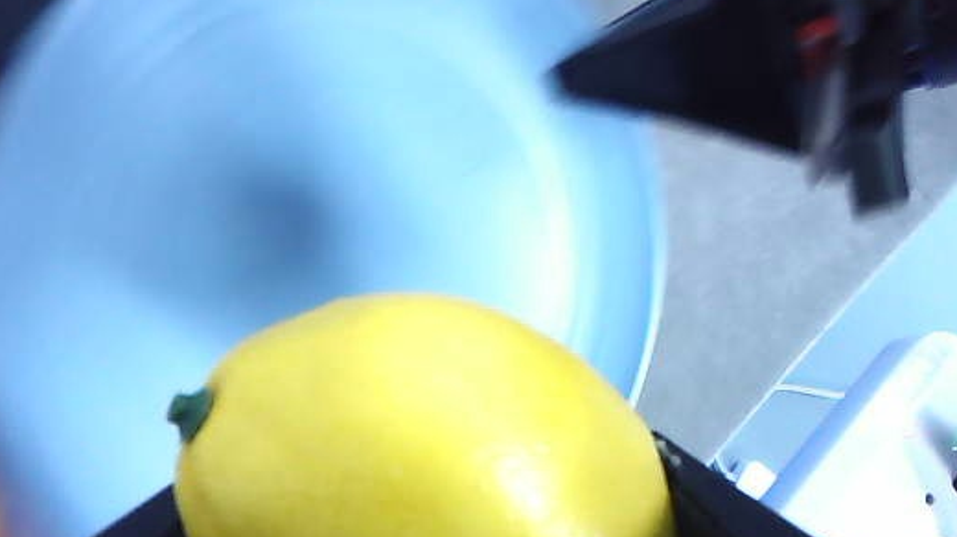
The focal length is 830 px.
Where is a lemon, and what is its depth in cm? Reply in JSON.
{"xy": [429, 512], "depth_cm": 8.6}
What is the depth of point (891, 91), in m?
0.202
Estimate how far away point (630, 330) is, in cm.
27.1
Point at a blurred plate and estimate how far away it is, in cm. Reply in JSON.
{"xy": [306, 184], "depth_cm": 25.0}
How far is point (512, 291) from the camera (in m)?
0.266
